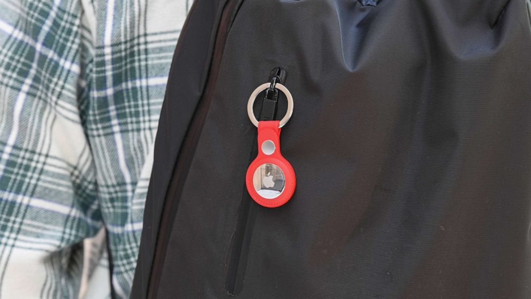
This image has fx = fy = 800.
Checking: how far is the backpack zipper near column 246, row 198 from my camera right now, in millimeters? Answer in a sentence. From where the picture was taken, the backpack zipper near column 246, row 198 is about 663 mm away.
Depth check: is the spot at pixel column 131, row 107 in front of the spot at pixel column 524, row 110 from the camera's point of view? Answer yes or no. no
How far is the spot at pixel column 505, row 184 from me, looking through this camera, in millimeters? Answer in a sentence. The spot at pixel column 505, row 184 sits 629 mm from the camera.
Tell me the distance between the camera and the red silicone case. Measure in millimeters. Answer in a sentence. From the viewpoint of this photo, the red silicone case is 643 mm away.
